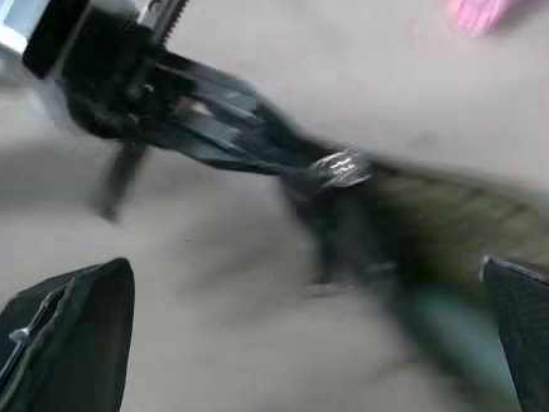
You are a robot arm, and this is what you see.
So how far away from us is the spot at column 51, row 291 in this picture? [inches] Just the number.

2.9

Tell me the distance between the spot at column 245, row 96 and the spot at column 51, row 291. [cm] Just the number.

13.7

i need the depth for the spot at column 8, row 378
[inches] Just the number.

2.3

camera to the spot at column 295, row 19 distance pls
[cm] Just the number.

43.6

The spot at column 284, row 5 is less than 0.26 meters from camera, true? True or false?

False.

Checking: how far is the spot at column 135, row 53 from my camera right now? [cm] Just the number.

18.8

